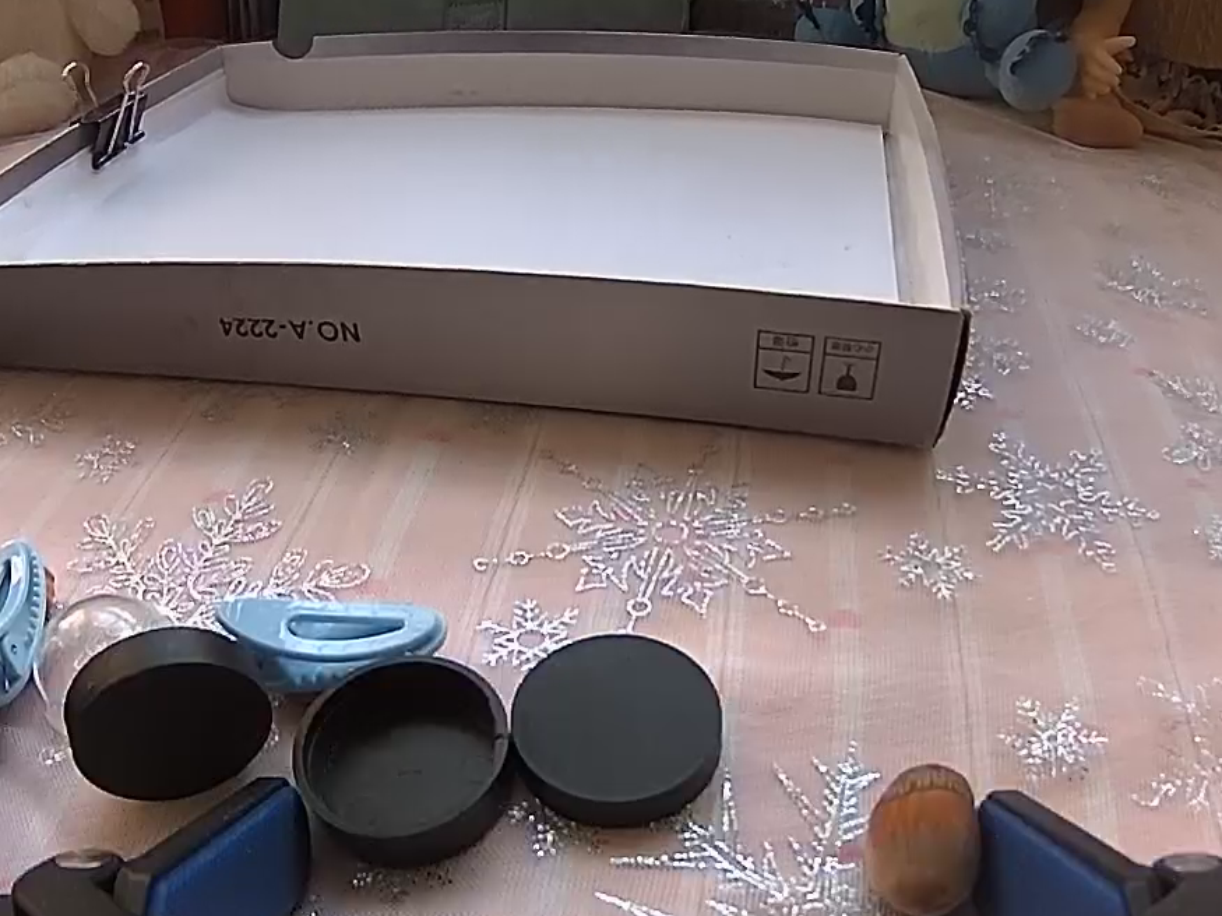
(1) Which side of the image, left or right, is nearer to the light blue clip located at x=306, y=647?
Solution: Left.
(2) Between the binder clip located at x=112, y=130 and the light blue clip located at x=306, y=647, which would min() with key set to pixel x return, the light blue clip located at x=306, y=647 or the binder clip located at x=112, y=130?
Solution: The binder clip.
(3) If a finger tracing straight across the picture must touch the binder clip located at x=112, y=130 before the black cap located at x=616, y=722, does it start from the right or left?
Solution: Left.
